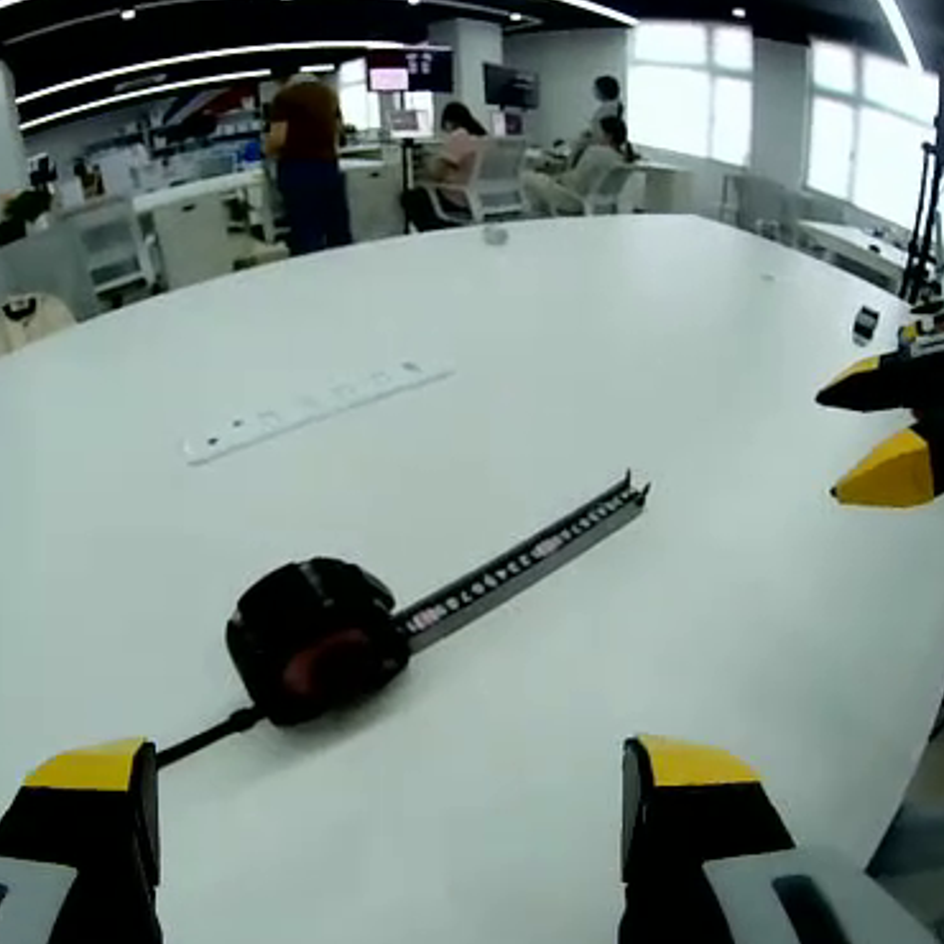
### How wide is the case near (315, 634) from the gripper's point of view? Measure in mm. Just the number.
86

